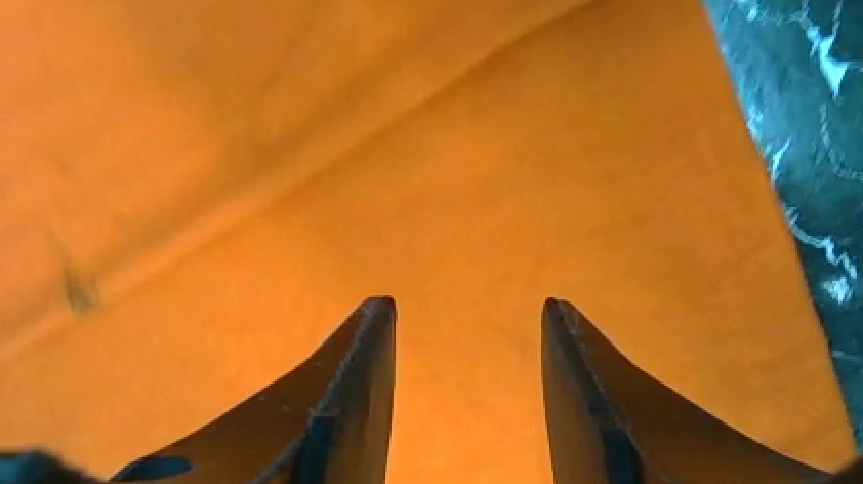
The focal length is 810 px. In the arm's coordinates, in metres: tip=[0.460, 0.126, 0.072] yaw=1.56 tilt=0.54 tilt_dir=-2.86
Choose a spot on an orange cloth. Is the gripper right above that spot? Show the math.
Orange cloth: pixel (324, 23)
Going straight down, the gripper lands at: (507, 215)
Offset right in the image ≈ -0.043 m
Offset up in the image ≈ 0.048 m
Image right, in the arm's axes = (cos(yaw), sin(yaw)) = (cos(1.56), sin(1.56)) = (0.011, 1.000)
Image up, in the arm's axes = (-sin(yaw), cos(yaw)) = (-1.000, 0.011)
Move = offset right * image right + offset up * image up = -0.043 * (0.011, 1.000) + 0.048 * (-1.000, 0.011) = (-0.048, -0.042) m
New position = tip + move = (0.460, 0.126) + (-0.048, -0.042) = (0.412, 0.084) m
Distance to move = sqrt((-0.048)^2 + (-0.042)^2) = 0.064 m
Lined up (within 0.02 m)? 0.064 >= 0.02, so no
